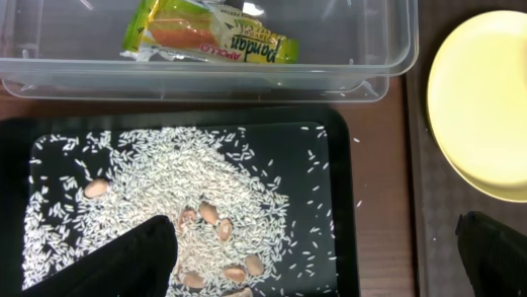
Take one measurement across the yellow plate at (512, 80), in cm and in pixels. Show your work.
Actual span ≈ 19.5 cm
Edge pixels: (514, 12), (514, 201)
Span in the image = 201 − 12 = 189 px
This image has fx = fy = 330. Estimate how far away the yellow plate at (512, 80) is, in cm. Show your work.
Distance = focal length × actual span ÷ span in the image = 330 × 19.5 ÷ 189 = 34.0 cm
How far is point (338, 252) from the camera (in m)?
0.291
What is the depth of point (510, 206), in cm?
32.2
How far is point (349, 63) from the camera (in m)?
0.315
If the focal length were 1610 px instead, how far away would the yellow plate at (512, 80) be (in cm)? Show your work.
Distance = focal length × actual span ÷ span in the image = 1610 × 19.5 ÷ 189 = 166.1 cm
